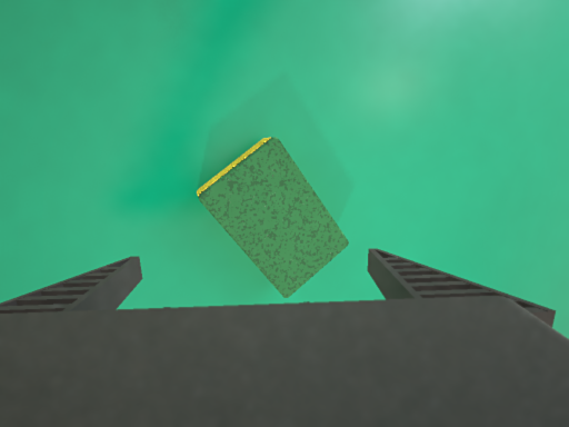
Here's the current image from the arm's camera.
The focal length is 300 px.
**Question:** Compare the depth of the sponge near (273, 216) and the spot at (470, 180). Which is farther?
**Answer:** The spot at (470, 180).

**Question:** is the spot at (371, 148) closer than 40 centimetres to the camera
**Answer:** Yes.

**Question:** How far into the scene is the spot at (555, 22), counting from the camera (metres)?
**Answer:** 0.277 metres.

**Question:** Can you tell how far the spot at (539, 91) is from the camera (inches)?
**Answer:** 11.4 inches.

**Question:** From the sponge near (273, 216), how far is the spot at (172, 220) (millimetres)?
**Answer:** 69 millimetres.

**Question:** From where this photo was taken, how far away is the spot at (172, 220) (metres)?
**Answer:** 0.207 metres.

